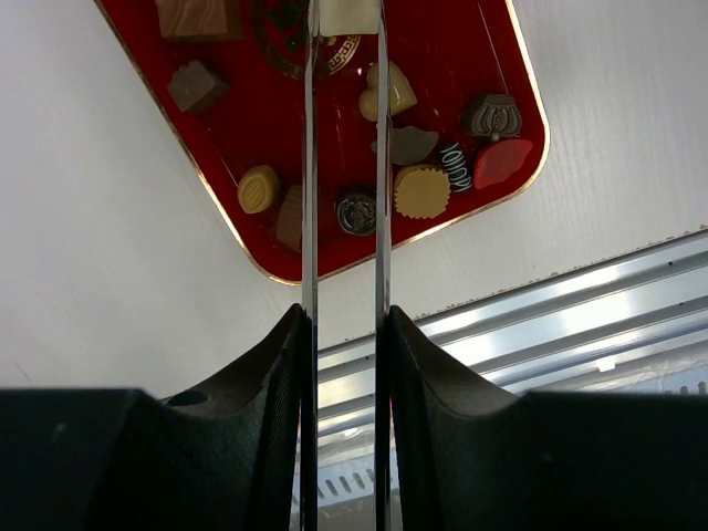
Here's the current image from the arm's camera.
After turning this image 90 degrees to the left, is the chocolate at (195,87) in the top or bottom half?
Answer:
Bottom.
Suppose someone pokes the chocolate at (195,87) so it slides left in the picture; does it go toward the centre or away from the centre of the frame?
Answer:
Away from the centre.
